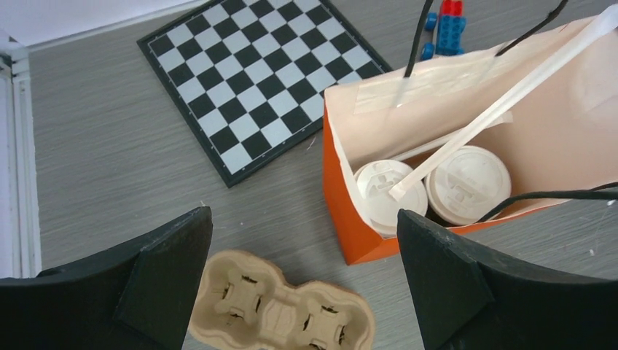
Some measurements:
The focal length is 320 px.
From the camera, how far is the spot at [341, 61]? 0.507 m.
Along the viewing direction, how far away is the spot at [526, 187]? 0.339 m.
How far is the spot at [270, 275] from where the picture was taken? 0.367 m.
